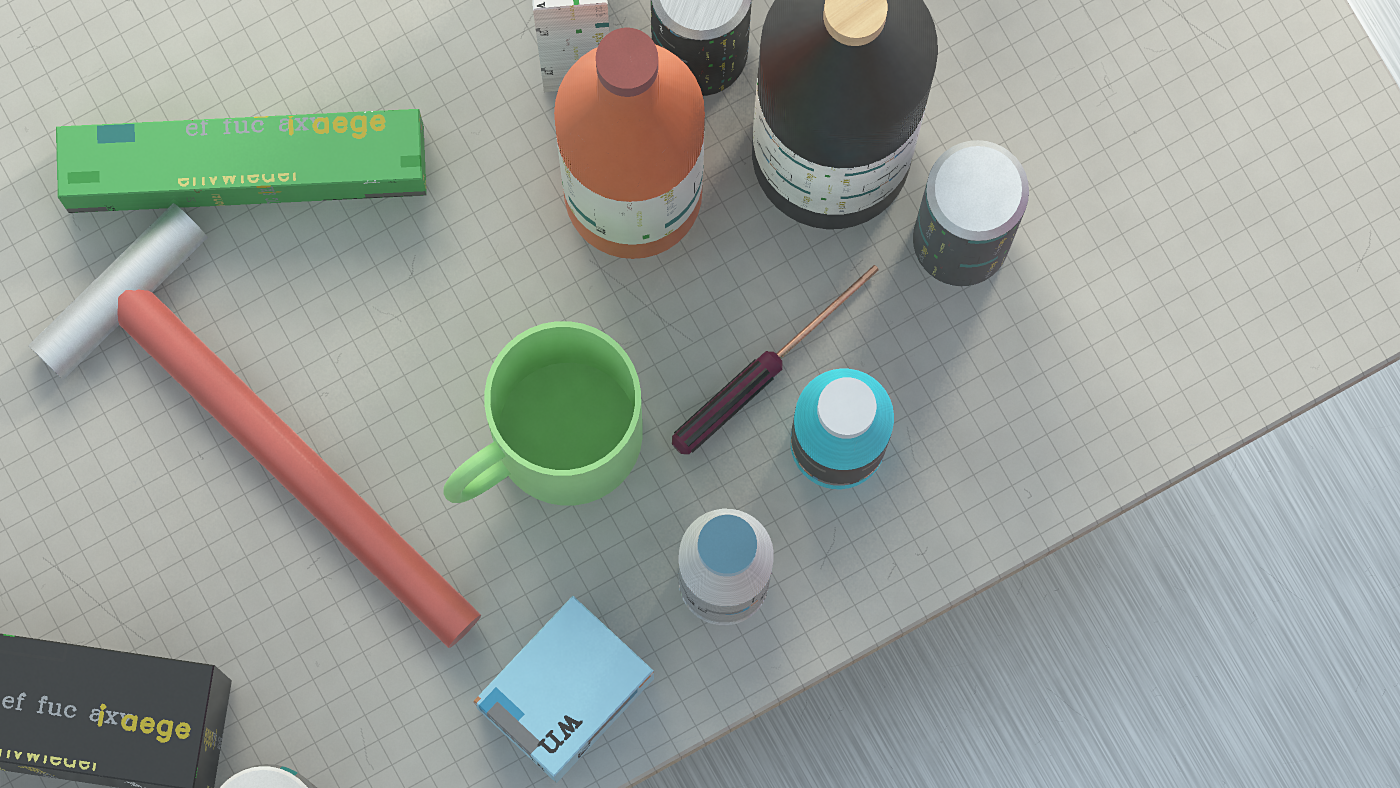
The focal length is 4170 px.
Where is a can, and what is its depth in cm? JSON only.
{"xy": [705, 37], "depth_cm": 216.4}
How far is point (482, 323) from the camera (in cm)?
227.2
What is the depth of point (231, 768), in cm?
223.2
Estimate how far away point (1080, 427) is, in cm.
226.5
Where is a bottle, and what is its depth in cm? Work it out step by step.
Position in the image: (631, 145)
Edge pixels: (557, 143), (703, 143)
Size in pixels = 703 − 557 = 146 px
Real size ≈ 7.3 cm
Distance from the camera = focal length × real size / size in pixels = 4170 × 7.3 / 146 = 208.5 cm
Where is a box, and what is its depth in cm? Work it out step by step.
Position in the image: (564, 689)
Edge pixels: (514, 742), (615, 635)
Size in pixels = √((615 − 514)² + (742 − 635)²) = 147 px
Real size ≈ 7.7 cm
Distance from the camera = focal length × real size / size in pixels = 4170 × 7.7 / 147 = 218.4 cm
